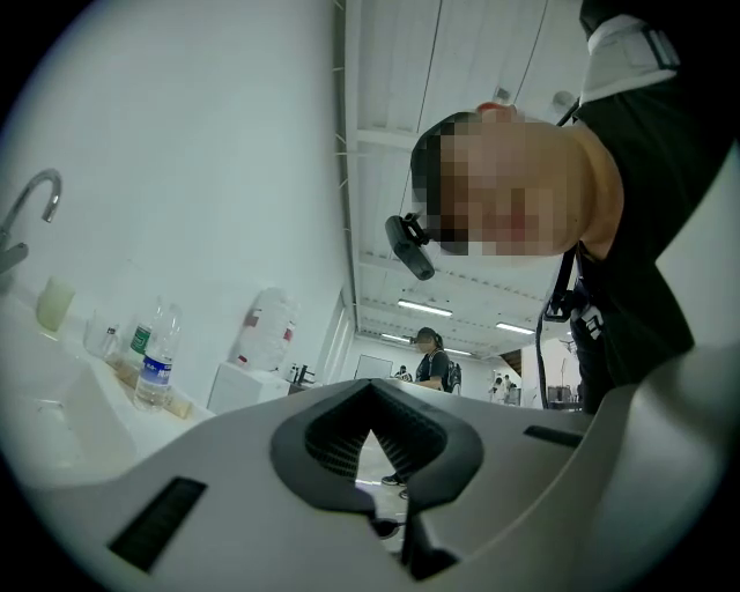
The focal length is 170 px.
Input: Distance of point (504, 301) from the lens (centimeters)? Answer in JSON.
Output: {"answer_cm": 306}
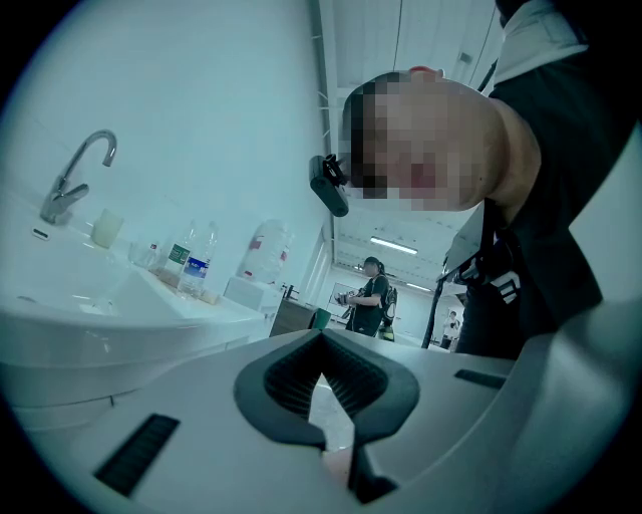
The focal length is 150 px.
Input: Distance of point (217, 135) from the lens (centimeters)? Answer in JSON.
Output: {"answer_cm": 52}
